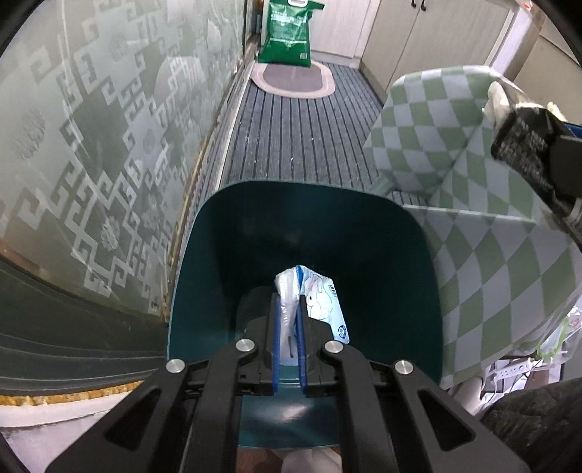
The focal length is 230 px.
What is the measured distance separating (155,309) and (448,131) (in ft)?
1.268

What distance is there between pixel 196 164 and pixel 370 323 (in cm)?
39.4

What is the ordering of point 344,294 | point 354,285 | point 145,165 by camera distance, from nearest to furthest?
1. point 145,165
2. point 354,285
3. point 344,294

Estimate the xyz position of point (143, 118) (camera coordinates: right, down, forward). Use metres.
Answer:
(-0.148, -0.120, 0.174)

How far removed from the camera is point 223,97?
1.651 feet

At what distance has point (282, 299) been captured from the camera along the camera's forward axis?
0.118 m

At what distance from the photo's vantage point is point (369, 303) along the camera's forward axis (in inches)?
12.21

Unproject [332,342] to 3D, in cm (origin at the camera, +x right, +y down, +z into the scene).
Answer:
(1.6, 4.0, 7.9)

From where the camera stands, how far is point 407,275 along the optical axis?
0.230 metres

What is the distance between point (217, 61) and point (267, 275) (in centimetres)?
47.4

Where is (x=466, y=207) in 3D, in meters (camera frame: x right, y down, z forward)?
(0.188, -0.033, 0.192)

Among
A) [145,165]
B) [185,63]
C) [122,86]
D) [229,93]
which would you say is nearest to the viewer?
[122,86]

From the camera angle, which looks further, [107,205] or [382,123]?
[382,123]

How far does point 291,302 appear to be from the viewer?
0.381 ft

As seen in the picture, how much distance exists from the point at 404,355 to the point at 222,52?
672mm

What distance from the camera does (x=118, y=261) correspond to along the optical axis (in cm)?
16.3

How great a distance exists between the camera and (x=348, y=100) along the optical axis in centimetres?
82.6

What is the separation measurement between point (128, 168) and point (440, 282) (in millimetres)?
318

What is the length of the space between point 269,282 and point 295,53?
1100 millimetres

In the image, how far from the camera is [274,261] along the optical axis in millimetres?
331

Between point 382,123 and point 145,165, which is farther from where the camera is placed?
point 382,123

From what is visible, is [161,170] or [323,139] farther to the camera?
[323,139]

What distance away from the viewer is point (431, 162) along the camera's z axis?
0.219m
